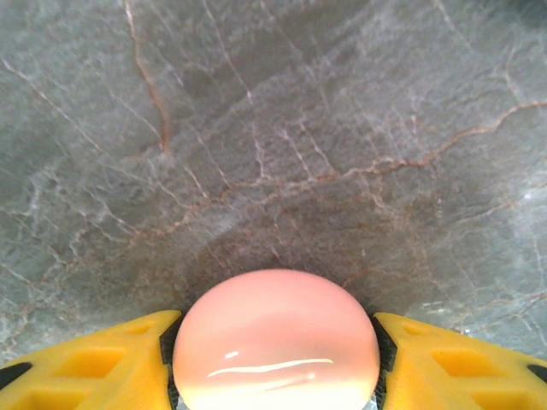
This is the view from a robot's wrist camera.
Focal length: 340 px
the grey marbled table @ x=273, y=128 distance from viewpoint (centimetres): 6.7
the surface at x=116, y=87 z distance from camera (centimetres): 6.3
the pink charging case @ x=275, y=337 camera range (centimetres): 7.0
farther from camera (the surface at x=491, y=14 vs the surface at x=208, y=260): surface at x=208, y=260
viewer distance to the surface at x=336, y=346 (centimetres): 7.1
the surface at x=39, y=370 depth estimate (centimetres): 6.1
